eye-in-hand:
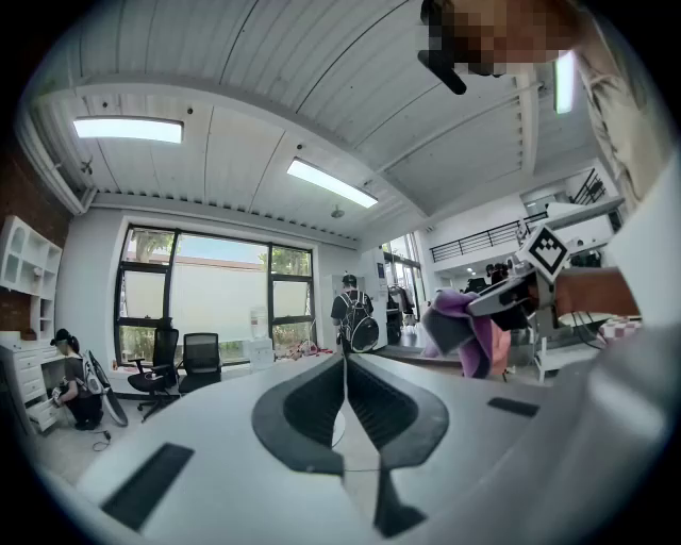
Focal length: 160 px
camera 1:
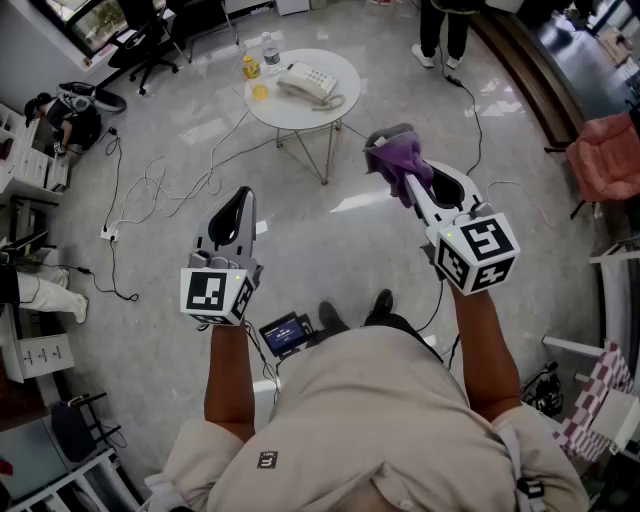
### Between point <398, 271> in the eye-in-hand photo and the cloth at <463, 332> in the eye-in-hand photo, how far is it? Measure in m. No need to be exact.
5.8 meters.

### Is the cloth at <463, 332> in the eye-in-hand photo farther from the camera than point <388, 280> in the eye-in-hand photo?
No.

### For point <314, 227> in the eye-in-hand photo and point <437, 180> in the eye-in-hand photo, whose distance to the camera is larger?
Point <314, 227> in the eye-in-hand photo.

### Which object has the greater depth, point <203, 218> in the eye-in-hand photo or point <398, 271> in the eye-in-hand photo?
Point <398, 271> in the eye-in-hand photo.

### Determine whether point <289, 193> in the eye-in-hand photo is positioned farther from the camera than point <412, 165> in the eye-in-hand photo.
Yes.

